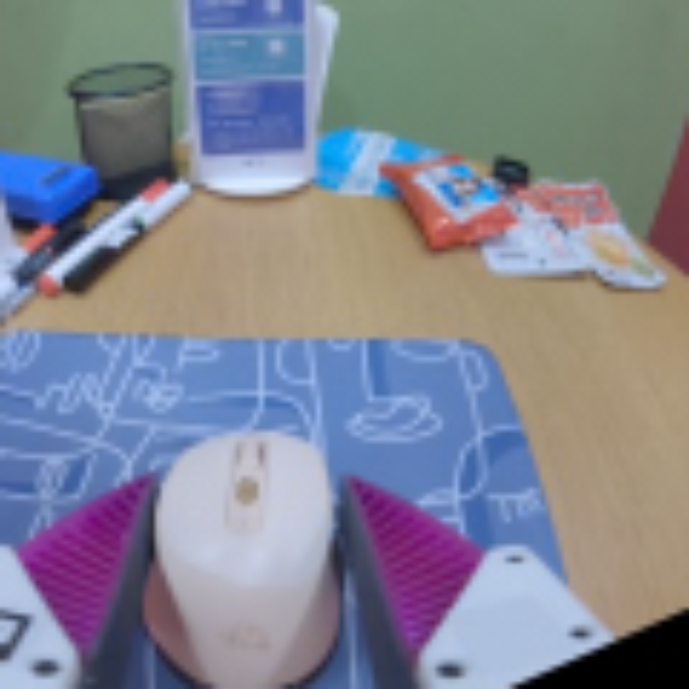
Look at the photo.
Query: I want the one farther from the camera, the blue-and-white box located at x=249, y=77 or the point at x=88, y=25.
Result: the point at x=88, y=25
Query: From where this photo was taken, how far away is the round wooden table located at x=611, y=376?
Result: 299 millimetres
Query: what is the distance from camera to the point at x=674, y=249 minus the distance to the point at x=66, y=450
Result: 1172 millimetres
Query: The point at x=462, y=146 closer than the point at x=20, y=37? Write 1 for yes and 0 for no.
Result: 0
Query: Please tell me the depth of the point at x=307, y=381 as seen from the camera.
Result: 263 millimetres
